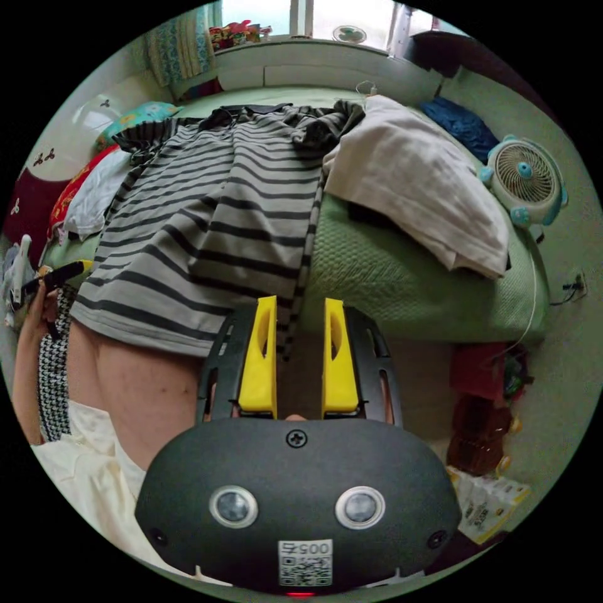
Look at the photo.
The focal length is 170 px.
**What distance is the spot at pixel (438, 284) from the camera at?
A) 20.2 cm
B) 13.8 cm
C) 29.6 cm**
A

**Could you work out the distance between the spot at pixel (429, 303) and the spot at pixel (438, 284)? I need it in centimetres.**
2.9 cm

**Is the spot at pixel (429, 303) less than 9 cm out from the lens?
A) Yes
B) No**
B

